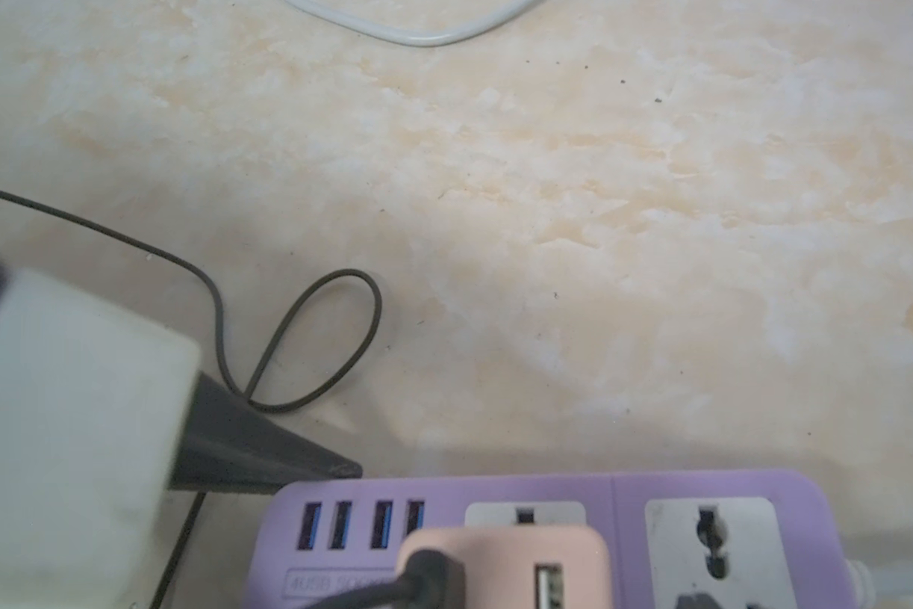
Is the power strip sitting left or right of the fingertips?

In this image, the power strip sits on the gripper's right.

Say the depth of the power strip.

Relative to the camera, the power strip sits at a depth of 11.7 cm.

